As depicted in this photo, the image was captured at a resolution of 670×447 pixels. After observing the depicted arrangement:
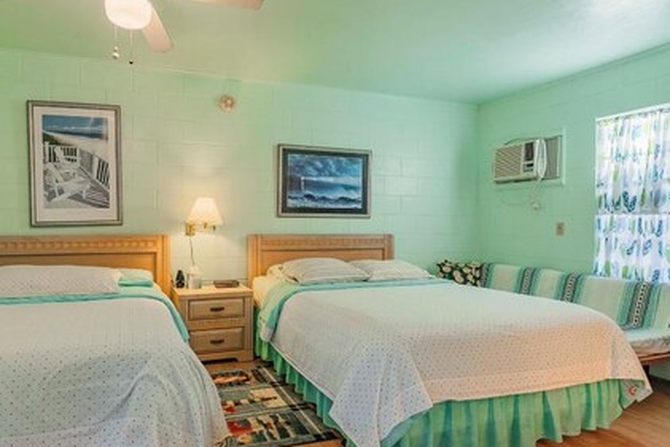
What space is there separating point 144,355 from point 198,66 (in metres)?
2.69

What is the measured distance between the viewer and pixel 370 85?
4435 mm

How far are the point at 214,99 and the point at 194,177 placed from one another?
2.25 ft

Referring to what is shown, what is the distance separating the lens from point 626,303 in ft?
11.4

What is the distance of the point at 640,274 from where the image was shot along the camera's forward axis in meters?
3.66

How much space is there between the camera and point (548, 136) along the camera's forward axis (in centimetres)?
440

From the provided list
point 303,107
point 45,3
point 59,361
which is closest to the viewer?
point 59,361

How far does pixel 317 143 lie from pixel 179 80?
131cm

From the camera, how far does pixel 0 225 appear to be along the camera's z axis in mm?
3434

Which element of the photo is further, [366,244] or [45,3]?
[366,244]

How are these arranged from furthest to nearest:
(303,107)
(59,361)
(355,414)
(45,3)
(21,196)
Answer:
1. (303,107)
2. (21,196)
3. (45,3)
4. (355,414)
5. (59,361)

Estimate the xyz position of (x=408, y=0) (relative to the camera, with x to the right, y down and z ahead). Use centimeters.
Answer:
(40, -124, 280)

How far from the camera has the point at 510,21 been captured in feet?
10.2

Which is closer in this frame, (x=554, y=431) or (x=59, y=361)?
(x=59, y=361)

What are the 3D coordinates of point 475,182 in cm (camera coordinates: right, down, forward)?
(146, -42, 520)

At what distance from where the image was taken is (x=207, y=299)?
3585 mm

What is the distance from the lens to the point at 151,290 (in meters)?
3.19

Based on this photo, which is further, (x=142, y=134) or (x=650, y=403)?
(x=142, y=134)

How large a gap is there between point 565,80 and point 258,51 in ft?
8.54

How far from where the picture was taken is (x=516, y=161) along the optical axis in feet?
15.0

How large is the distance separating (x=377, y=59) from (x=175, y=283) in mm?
2371

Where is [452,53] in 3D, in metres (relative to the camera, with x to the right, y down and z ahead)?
(0.84, -1.23, 3.64)

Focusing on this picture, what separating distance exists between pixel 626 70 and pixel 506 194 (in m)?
1.44
